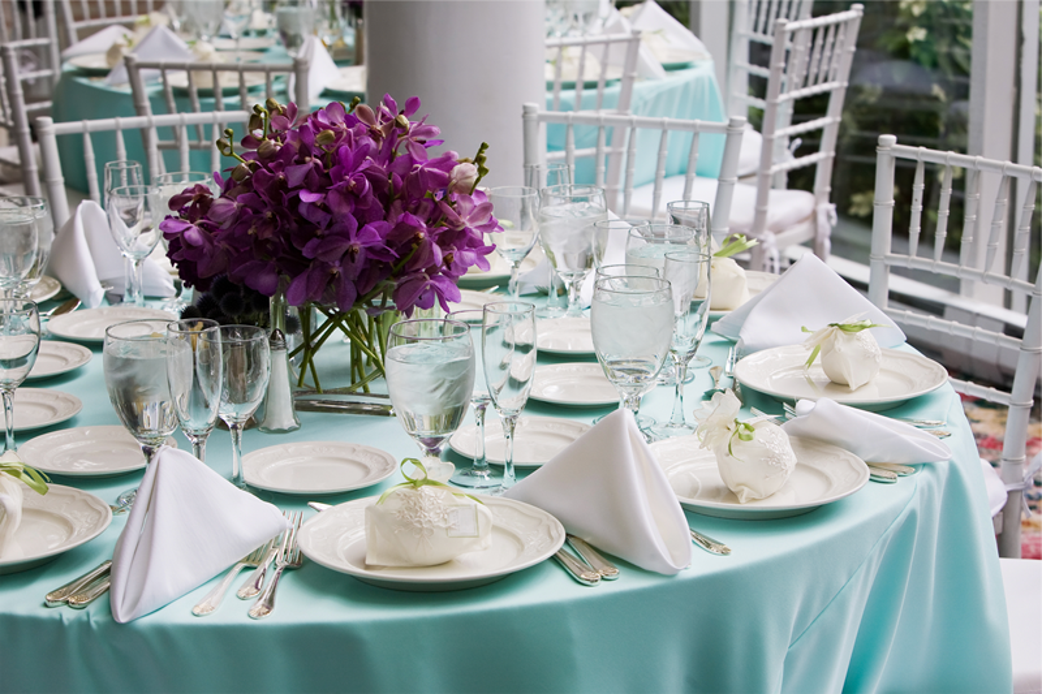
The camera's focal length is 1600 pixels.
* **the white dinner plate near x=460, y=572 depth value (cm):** 150
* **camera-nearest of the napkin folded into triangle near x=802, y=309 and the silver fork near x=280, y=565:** silver fork
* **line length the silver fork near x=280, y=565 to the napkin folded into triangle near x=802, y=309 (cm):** 92
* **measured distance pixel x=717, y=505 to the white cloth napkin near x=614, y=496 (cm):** 12
